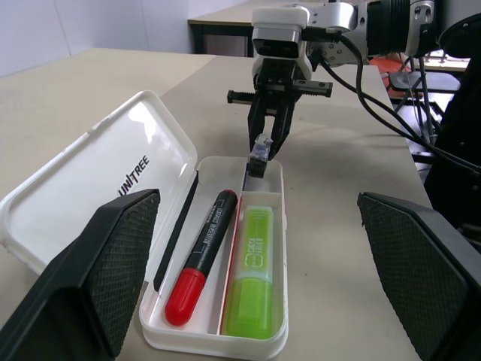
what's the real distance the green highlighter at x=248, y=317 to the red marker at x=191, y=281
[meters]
0.047 m.
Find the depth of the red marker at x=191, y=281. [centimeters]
20.3 cm.
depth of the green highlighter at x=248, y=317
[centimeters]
18.2 cm.
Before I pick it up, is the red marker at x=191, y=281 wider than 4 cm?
No.
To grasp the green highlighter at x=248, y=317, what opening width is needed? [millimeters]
29 mm.
